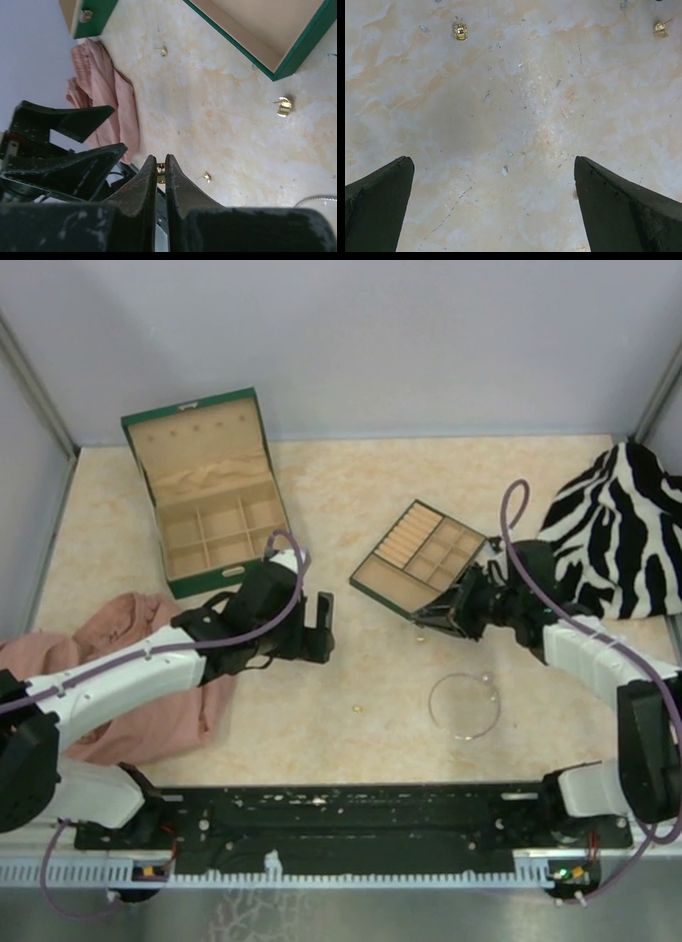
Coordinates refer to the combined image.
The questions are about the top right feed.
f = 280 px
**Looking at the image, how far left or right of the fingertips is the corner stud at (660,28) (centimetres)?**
14.7 cm to the right to line up with the corner stud at (660,28).

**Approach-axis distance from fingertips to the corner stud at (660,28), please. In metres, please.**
Still 0.142 m.

